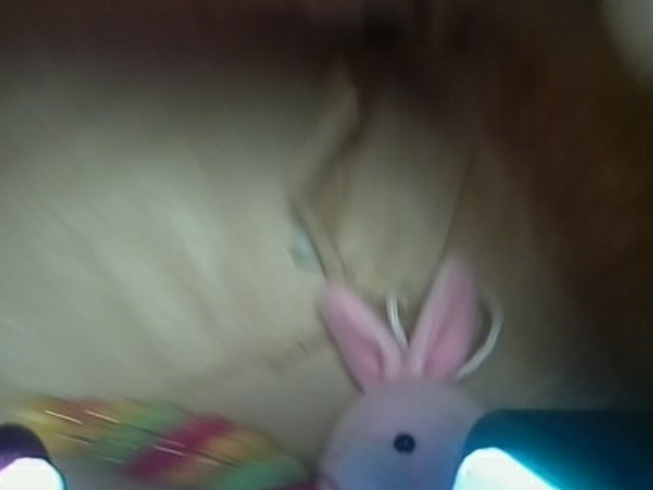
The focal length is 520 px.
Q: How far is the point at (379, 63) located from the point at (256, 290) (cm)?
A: approximately 6.9 cm
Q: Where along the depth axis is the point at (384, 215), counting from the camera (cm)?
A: approximately 14.2 cm
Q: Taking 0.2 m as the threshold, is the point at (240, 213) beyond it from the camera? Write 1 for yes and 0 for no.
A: 0
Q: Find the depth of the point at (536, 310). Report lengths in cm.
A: approximately 14.2 cm
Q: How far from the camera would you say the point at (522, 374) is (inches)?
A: approximately 5.4 in
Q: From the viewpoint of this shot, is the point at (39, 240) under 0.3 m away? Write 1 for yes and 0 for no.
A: 1
